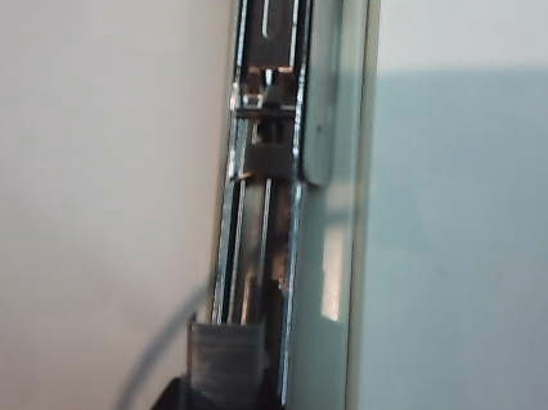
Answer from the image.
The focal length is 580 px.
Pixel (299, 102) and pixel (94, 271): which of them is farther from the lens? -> Pixel (94, 271), it's more distant.
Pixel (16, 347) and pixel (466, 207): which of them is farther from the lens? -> Pixel (16, 347), it's more distant.
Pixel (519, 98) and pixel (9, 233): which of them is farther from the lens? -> Pixel (9, 233), it's more distant.
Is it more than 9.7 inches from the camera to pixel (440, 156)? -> no
